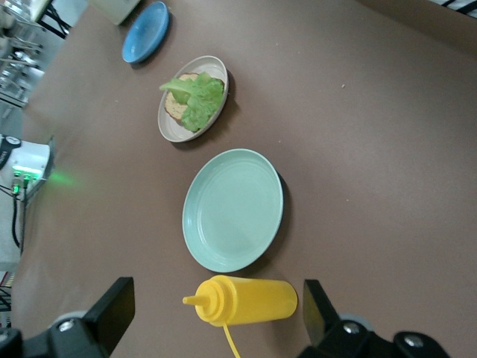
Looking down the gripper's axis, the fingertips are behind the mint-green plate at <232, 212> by twelve inches.
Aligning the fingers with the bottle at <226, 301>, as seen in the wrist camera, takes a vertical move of three inches down.
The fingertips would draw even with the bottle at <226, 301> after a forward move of four inches.
